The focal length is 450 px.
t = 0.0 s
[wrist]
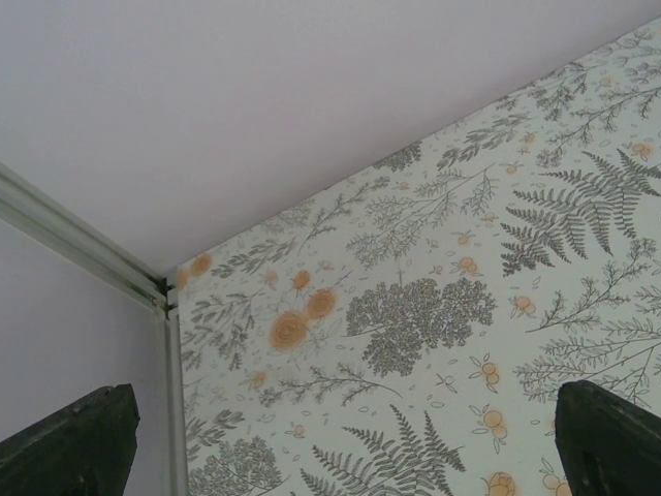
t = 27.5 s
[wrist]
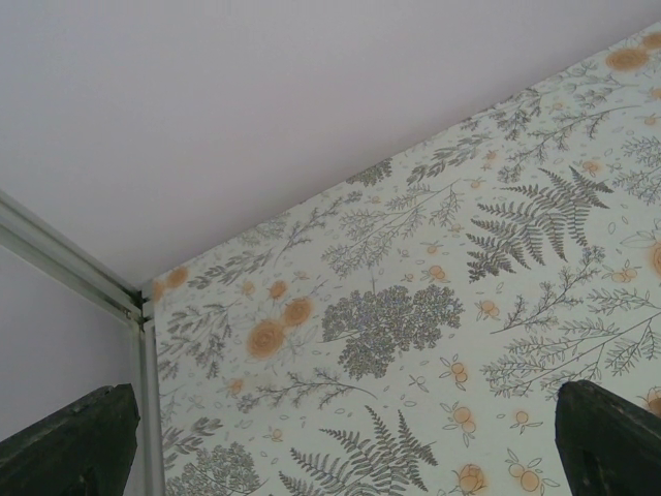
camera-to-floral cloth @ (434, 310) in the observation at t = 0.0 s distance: 38.0 cm
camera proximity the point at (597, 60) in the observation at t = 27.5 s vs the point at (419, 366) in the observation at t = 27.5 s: The point at (419, 366) in the observation at t = 27.5 s
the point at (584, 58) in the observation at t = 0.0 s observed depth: 46.2 cm
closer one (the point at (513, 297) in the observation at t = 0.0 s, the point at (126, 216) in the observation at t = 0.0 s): The point at (513, 297) in the observation at t = 0.0 s
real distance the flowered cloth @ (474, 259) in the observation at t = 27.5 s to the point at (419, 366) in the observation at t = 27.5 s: 11.2 cm
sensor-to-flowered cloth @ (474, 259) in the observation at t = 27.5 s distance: 41.1 cm
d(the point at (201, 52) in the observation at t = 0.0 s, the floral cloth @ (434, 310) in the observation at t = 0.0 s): 29.8 cm
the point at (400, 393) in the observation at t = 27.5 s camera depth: 36.5 cm
